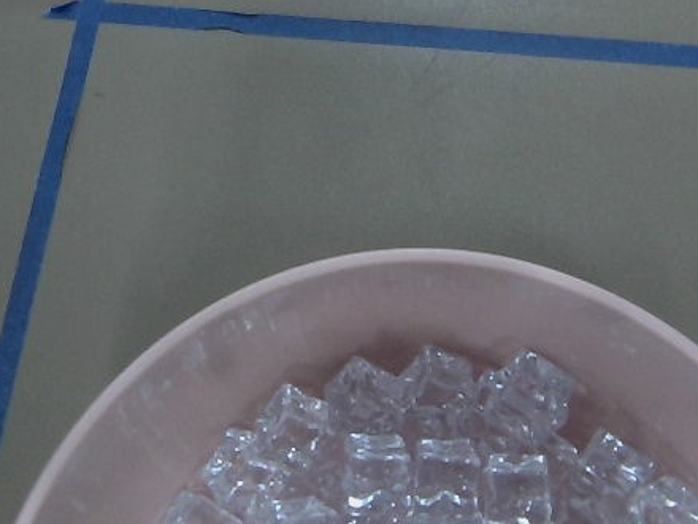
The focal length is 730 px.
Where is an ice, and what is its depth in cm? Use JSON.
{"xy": [364, 396], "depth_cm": 23.4}
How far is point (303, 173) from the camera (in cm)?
29.1
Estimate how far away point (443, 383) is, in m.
0.231
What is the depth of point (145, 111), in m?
0.301
